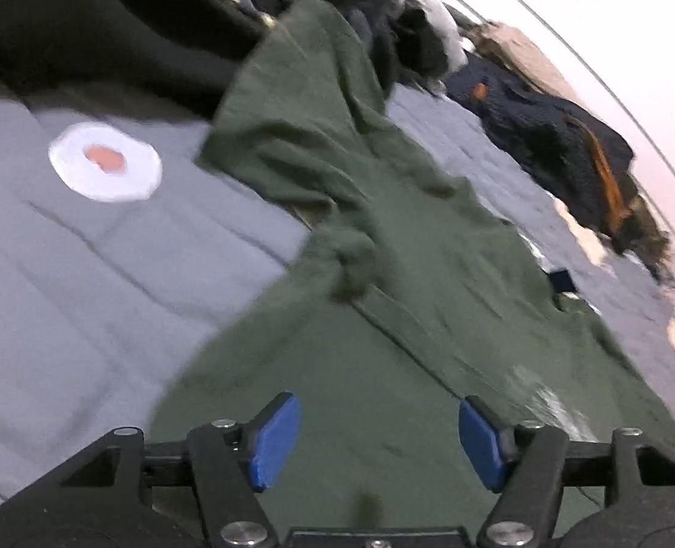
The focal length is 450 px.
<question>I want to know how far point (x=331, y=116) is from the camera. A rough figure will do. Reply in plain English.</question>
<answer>About 13 inches.</answer>
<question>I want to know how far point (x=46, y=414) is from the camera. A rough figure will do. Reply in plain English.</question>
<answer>About 6 inches.</answer>
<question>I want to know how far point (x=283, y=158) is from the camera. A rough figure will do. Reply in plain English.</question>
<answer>About 12 inches.</answer>
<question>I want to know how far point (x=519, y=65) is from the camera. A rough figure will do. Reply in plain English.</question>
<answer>About 48 inches.</answer>
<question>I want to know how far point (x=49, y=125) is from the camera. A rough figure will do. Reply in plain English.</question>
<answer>About 9 inches.</answer>
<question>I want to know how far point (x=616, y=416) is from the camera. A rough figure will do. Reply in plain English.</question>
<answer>About 17 inches.</answer>
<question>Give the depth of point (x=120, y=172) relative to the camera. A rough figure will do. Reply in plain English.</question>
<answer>The camera is 9 inches from point (x=120, y=172).</answer>
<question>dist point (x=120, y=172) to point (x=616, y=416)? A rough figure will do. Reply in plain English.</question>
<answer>Around 21 inches.</answer>
